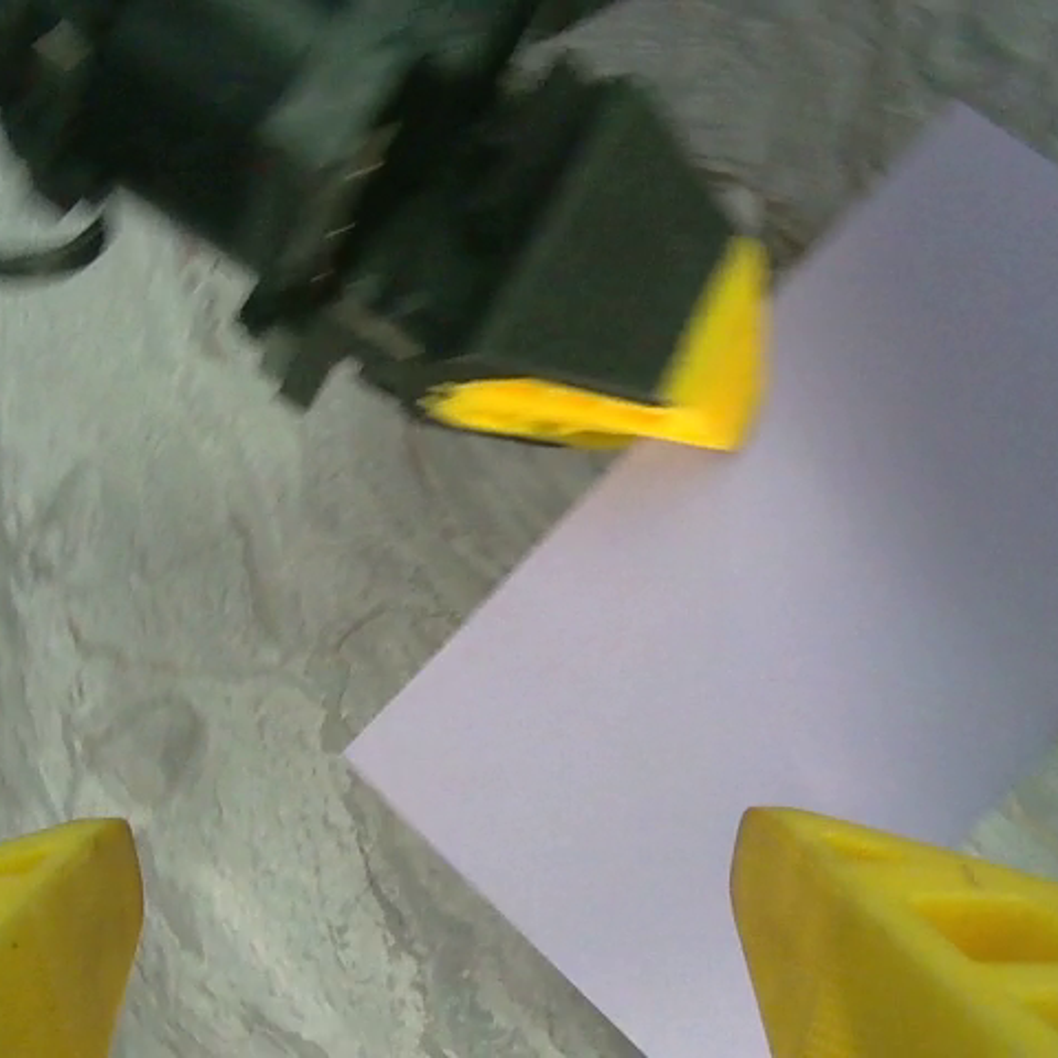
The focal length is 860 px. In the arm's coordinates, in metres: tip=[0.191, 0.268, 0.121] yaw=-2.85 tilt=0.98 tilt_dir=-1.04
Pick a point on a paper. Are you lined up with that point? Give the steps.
Paper: pixel (849, 618)
Where the gripper would land, going straight down: (570, 907)
Offset right in the image ≈ 0.058 m
Offset up in the image ≈ 0.051 m
Image right, in the arm's axes = (cos(yaw), sin(yaw)) = (cos(-2.85), sin(-2.85)) = (-0.958, -0.287)
Image up, in the arm's axes = (-sin(yaw), cos(yaw)) = (0.287, -0.958)
Move = offset right × image right + offset up × image up = 0.058 × (-0.958, -0.287) + 0.051 × (0.287, -0.958) = (-0.041, -0.066) m
New position = tip + move = (0.191, 0.268) + (-0.041, -0.066) = (0.150, 0.202) m
Distance to move = √((-0.041)² + (-0.066)²) = 0.078 m
Lined up (within 0.02 m)? 0.078 ≥ 0.02, so no
